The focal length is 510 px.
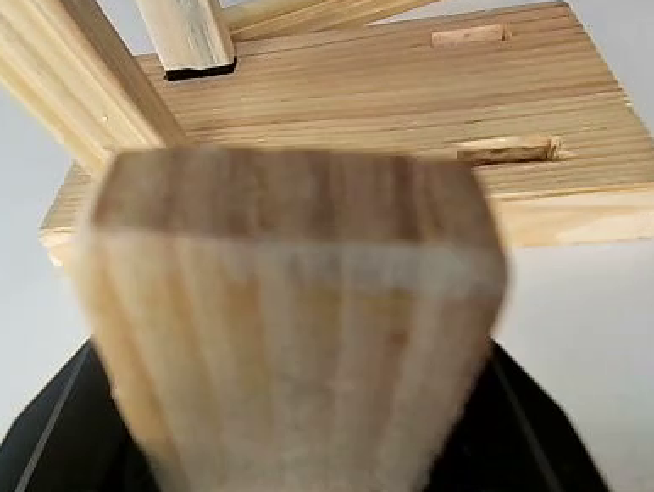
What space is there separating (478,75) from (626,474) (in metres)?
0.157

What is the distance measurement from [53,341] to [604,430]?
0.177 m

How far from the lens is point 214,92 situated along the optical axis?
0.241 m

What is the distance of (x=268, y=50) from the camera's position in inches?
10.22

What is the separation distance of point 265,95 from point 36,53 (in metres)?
0.111

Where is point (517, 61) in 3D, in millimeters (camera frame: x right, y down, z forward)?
(82, -80, 233)

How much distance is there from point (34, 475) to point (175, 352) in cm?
2.1

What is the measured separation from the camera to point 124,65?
157mm

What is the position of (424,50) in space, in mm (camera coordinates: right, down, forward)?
(45, -92, 245)

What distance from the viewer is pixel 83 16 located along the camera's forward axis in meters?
0.137

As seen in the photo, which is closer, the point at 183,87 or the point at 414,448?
the point at 414,448

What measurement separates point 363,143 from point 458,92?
0.163 ft

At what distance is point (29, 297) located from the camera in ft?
0.618

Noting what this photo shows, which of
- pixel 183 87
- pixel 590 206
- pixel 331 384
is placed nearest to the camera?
pixel 331 384

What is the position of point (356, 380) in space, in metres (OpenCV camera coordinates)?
(0.003, 0.014, 0.053)

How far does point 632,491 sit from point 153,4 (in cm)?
25.6

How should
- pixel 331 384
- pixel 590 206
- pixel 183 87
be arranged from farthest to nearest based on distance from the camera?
1. pixel 183 87
2. pixel 590 206
3. pixel 331 384

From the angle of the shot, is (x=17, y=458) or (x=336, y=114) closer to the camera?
(x=17, y=458)

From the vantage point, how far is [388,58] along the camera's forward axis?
0.798 ft

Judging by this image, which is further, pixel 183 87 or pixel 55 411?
pixel 183 87

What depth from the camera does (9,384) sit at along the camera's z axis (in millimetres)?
166

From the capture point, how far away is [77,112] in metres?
0.157

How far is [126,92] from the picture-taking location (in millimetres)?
157
